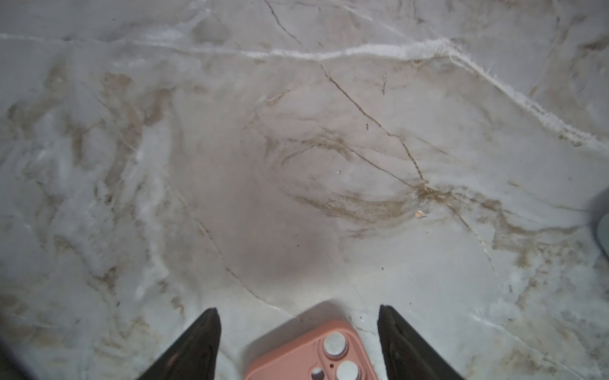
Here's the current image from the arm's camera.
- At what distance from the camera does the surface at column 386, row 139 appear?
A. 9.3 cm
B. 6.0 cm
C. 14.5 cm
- C
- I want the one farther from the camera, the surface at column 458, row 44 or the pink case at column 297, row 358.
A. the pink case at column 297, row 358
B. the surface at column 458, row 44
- B
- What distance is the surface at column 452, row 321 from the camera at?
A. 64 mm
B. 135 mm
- B
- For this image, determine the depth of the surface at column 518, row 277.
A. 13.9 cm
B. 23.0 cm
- A
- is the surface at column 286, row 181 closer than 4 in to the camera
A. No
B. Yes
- A
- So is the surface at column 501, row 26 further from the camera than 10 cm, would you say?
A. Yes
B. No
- A
